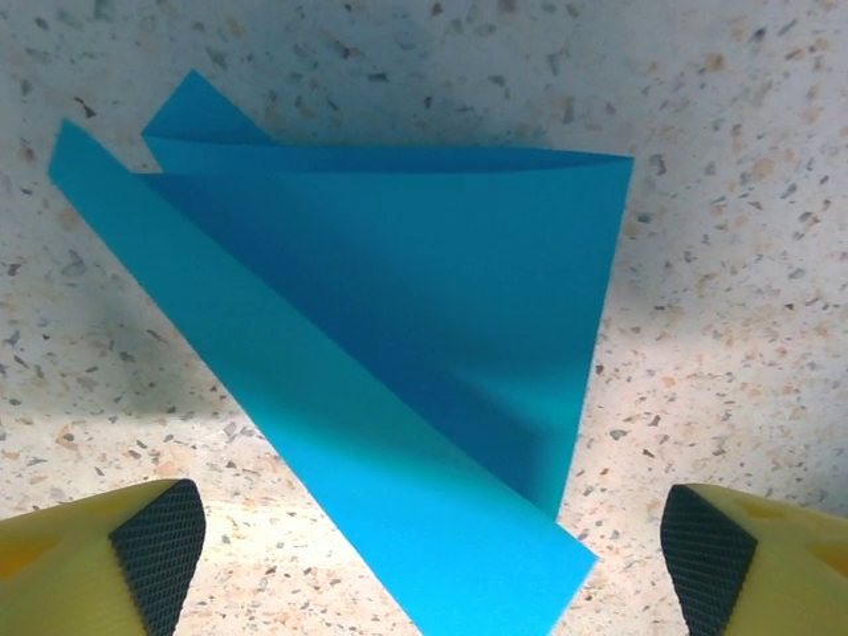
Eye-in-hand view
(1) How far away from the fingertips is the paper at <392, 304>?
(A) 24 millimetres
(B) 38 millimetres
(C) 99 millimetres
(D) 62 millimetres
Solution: B
